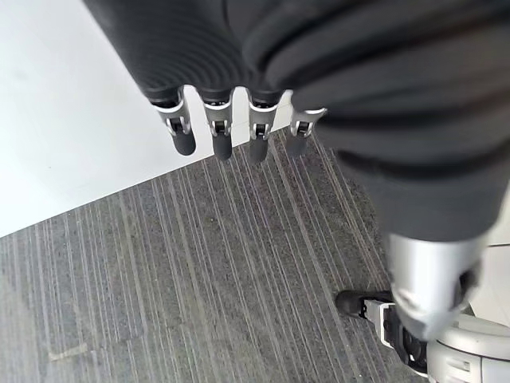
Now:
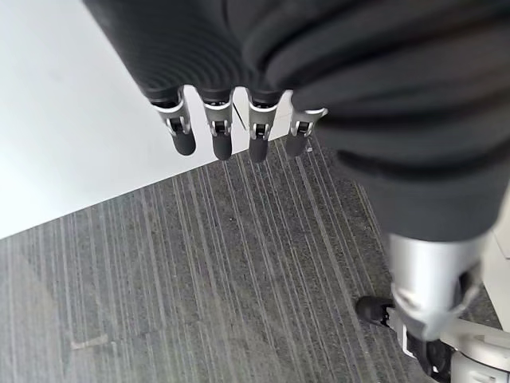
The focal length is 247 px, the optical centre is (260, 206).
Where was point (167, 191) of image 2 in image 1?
[146, 193]
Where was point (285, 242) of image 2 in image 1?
[266, 241]
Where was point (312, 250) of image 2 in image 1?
[293, 248]
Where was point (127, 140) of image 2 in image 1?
[102, 142]
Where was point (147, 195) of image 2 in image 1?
[125, 198]
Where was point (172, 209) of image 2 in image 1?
[152, 212]
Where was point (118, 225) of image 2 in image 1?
[96, 230]
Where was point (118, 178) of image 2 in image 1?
[95, 182]
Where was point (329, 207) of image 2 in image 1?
[308, 204]
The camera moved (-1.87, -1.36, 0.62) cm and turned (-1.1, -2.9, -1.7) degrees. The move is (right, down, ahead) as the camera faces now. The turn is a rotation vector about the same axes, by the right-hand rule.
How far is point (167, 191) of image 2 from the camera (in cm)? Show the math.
Match in image 1: (146, 193)
Lens distortion: small
Corrected for the turn = (146, 193) rotated by (1.1, 2.9, 1.7) degrees = (161, 185)
Disparity in x = 161 − 167 = -6 px, too small to triangulate
Estimated depth ≈ 71.7 cm
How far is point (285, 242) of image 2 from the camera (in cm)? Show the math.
Match in image 1: (266, 241)
Lens distortion: small
Corrected for the turn = (266, 241) rotated by (1.1, 2.9, 1.7) degrees = (278, 237)
Disparity in x = 278 − 285 = -7 px, too small to triangulate
Estimated depth ≈ 61.6 cm
